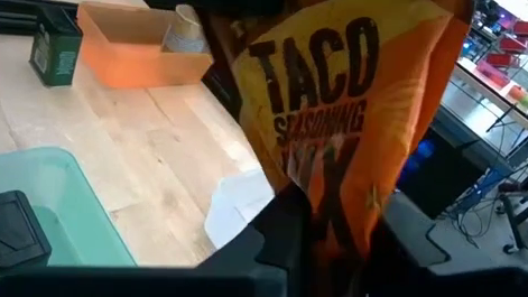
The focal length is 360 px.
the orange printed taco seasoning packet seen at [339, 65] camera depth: 3.2 inches.
